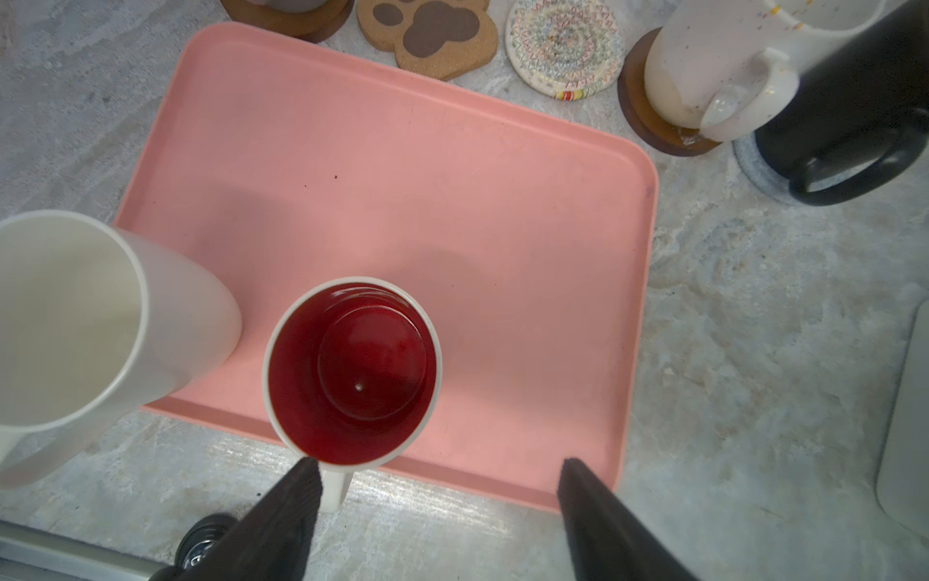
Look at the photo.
Prompt: Please report the left/right offset of the red-inside cup at (352, 371) from the gripper. Measure in centimetres.
Response: The TCP must translate sideways to align with the red-inside cup at (352, 371), by 5.9 cm left.

Prompt: How far away from the viewer does the red-inside cup at (352, 371) sit (centimetres)?
Response: From the look of it, the red-inside cup at (352, 371) is 22.9 cm from the camera.

